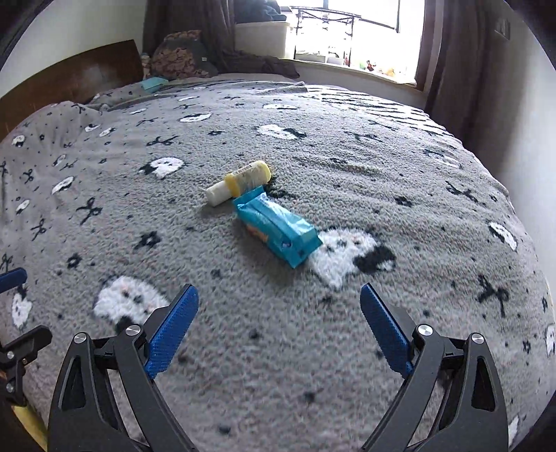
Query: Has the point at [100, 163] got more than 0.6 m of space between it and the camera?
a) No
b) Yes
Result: a) No
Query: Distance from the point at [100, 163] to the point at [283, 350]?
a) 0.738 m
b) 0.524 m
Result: b) 0.524 m
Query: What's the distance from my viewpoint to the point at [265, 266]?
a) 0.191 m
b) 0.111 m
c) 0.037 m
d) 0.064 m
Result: a) 0.191 m
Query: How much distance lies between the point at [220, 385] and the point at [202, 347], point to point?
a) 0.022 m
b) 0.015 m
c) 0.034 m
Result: c) 0.034 m
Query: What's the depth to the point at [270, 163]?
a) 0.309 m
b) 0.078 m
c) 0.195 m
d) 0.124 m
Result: a) 0.309 m
